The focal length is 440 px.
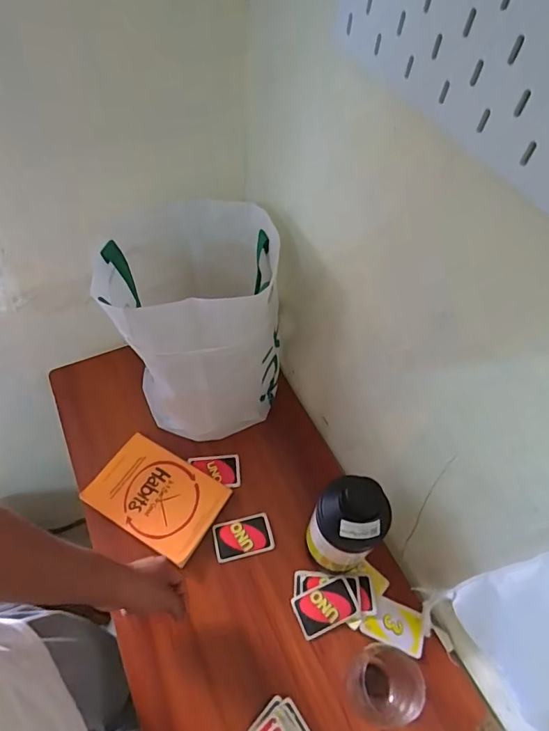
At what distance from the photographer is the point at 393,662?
0.58 m

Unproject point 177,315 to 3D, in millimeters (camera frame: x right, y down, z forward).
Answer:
(-120, -62, 548)

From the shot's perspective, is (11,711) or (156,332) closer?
(11,711)

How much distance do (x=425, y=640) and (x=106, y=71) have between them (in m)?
0.80

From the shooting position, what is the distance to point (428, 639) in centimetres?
62.0

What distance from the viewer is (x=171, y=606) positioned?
0.56 meters

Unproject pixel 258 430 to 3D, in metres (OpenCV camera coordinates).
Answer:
(-0.029, 0.117, 0.800)

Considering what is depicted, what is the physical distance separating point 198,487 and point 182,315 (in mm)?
311

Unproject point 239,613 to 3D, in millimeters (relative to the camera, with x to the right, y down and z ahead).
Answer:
(-49, 346, 619)

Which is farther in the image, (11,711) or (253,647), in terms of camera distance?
(253,647)

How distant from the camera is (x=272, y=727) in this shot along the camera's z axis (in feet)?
1.79

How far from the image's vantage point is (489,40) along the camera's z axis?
26.7 centimetres

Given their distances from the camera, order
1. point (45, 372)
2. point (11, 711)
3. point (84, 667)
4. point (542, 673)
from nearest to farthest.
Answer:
point (11, 711) → point (542, 673) → point (84, 667) → point (45, 372)

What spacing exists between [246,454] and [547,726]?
0.50 meters

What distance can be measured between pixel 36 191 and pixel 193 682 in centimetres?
65.4

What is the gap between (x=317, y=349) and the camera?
709 mm

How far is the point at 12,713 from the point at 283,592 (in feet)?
1.24

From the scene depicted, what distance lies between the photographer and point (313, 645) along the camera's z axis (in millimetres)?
609

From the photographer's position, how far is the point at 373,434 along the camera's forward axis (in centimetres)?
67.0

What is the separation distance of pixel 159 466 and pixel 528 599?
540mm

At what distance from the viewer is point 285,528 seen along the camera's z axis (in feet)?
2.31

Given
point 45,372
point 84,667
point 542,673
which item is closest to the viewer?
point 542,673
